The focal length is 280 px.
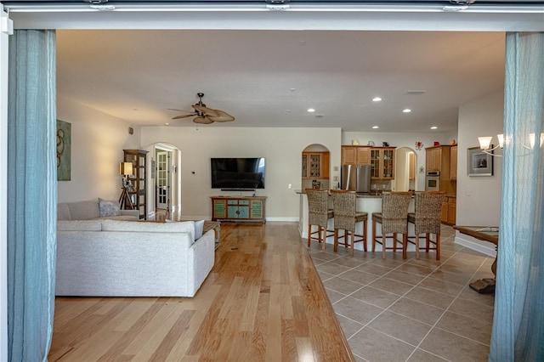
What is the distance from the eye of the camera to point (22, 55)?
5.23ft

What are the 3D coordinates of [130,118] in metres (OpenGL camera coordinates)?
(-3.63, 1.60, -7.06)

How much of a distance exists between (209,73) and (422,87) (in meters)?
3.31

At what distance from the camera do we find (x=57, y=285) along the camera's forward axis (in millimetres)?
2961

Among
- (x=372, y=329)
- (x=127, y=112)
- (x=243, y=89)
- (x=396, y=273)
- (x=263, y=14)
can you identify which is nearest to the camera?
(x=263, y=14)

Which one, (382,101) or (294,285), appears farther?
(382,101)

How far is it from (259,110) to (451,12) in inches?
187

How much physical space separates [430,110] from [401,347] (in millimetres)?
5276

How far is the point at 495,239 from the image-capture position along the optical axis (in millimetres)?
2738

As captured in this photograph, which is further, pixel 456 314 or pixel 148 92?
pixel 148 92

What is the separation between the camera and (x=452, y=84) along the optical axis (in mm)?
4234

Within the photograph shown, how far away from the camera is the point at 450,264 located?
14.1 feet

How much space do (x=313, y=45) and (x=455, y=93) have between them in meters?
3.14

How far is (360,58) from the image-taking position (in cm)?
330

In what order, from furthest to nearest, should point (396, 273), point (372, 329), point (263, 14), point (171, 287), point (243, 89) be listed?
point (243, 89)
point (396, 273)
point (171, 287)
point (372, 329)
point (263, 14)

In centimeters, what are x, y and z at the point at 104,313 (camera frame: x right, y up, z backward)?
(-162, -128, -265)

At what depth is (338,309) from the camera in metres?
2.79

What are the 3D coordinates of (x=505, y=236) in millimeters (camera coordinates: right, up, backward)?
(1360, -325, -1605)

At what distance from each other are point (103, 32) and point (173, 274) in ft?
8.51

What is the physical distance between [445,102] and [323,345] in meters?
5.09

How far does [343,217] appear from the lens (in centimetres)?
471

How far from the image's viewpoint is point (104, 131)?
21.5 feet

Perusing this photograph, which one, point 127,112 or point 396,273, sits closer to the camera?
point 396,273
